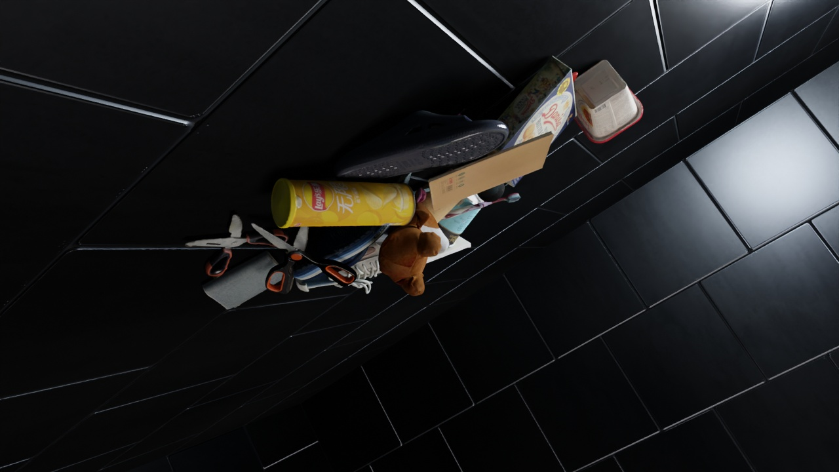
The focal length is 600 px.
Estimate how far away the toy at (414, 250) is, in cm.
105.9
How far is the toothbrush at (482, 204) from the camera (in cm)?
124.9
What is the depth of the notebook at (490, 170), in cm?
98.9
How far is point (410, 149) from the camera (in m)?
0.853
